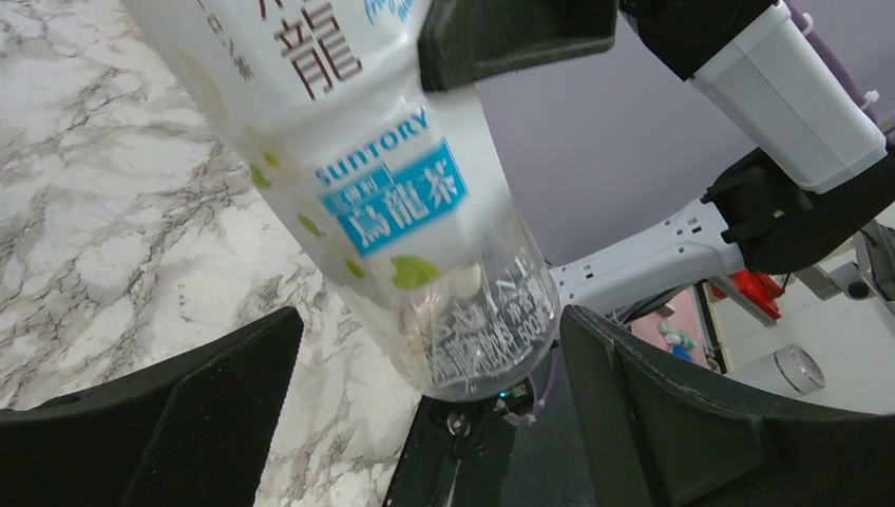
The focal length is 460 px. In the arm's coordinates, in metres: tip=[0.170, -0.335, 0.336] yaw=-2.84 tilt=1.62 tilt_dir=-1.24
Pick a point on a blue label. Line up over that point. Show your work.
Blue label: pixel (389, 203)
Going straight down, the gripper lands at: (429, 316)
Error right in the picture: about -0.034 m
Error up in the picture: about -0.007 m (measured in the arm's xy plane; from this camera angle, the point appears above the landing spot)
Picture right, in the arm's axes = (cos(yaw), sin(yaw)) = (cos(-2.84), sin(-2.84)) = (-0.955, -0.297)
Picture up, in the arm's axes = (-sin(yaw), cos(yaw)) = (0.297, -0.955)
Move = error right * picture right + error up * picture up = -0.034 * (-0.955, -0.297) + (-0.007) * (0.297, -0.955) = (0.030, 0.017) m
Goal = tip + move = (0.170, -0.335) + (0.030, 0.017) = (0.200, -0.318) m
Length of the move = sqrt(0.030^2 + 0.017^2) = 0.034 m
Lined up to begin with (within 0.02 m)? 0.034 >= 0.02, so no
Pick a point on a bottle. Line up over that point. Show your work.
Bottle: pixel (367, 152)
Going straight down, the gripper lands at: (429, 316)
Error right in the picture: about -0.043 m
Error up in the picture: about -0.004 m
Picture right, in the arm's axes = (cos(yaw), sin(yaw)) = (cos(-2.84), sin(-2.84)) = (-0.955, -0.297)
Picture up, in the arm's axes = (-sin(yaw), cos(yaw)) = (0.297, -0.955)
Move = error right * picture right + error up * picture up = -0.043 * (-0.955, -0.297) + (-0.004) * (0.297, -0.955) = (0.040, 0.017) m
Goal = tip + move = (0.170, -0.335) + (0.040, 0.017) = (0.210, -0.318) m
Length of the move = sqrt(0.040^2 + 0.017^2) = 0.043 m
Lined up to begin with (within 0.02 m)? 0.043 >= 0.02, so no
